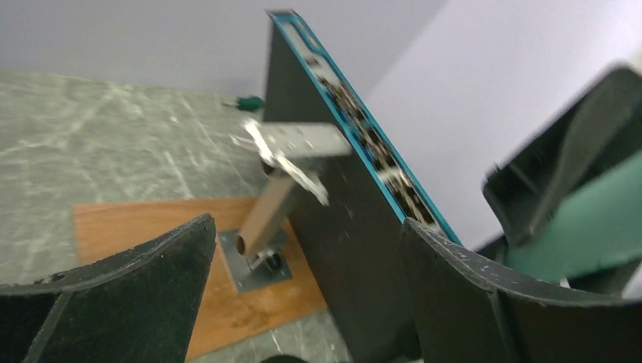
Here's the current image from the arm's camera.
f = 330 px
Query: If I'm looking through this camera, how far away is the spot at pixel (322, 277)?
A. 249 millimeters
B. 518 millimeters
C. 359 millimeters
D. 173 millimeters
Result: B
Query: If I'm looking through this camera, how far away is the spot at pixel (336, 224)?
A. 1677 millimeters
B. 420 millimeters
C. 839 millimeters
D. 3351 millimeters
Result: B
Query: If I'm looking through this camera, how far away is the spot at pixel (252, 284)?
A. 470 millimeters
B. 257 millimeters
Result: A
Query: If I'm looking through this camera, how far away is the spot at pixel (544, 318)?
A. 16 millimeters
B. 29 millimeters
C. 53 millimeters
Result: C
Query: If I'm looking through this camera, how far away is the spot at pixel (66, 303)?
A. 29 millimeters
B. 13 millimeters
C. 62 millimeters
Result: C
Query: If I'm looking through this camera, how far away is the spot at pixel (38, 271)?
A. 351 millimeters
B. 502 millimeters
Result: A
